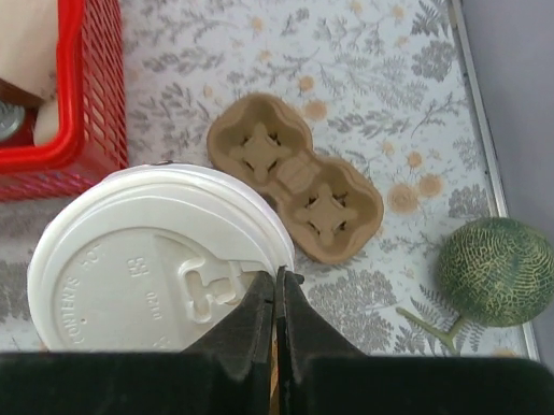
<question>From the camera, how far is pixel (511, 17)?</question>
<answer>52.4 cm</answer>
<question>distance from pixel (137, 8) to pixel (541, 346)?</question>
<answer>69.7 cm</answer>
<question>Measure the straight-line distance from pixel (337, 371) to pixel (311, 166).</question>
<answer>45.3 cm</answer>
